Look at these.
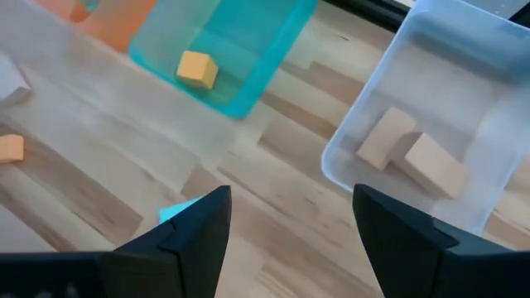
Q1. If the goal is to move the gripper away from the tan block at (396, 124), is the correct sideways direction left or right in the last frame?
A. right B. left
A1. B

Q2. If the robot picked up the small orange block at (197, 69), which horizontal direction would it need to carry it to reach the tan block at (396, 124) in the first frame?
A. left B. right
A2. B

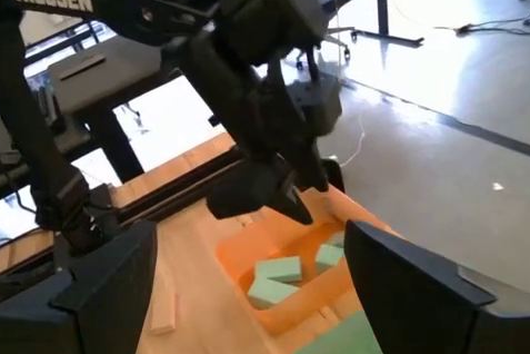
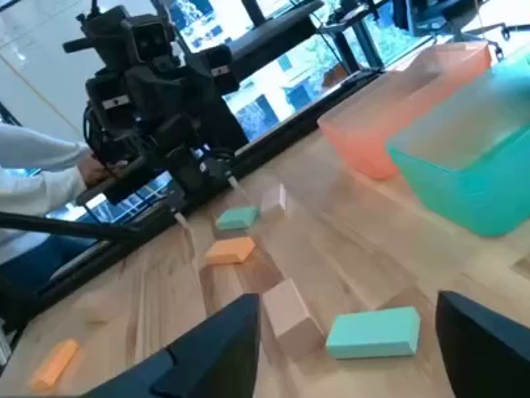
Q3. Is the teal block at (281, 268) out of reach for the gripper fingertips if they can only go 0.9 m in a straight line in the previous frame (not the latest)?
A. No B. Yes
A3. A

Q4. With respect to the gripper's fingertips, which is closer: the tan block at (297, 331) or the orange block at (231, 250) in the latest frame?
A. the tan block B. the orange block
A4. A

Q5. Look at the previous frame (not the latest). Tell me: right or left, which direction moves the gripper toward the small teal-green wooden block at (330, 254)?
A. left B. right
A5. B

